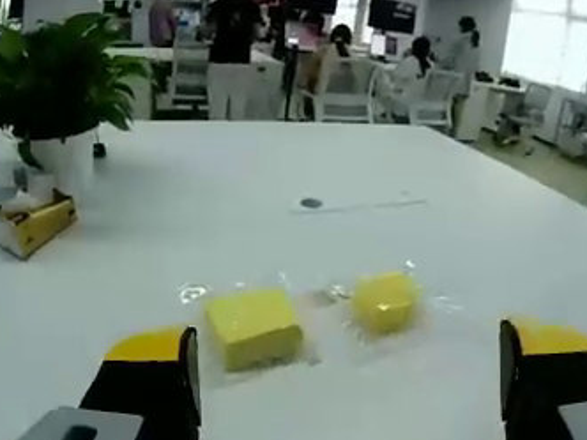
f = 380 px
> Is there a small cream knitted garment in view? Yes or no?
No.
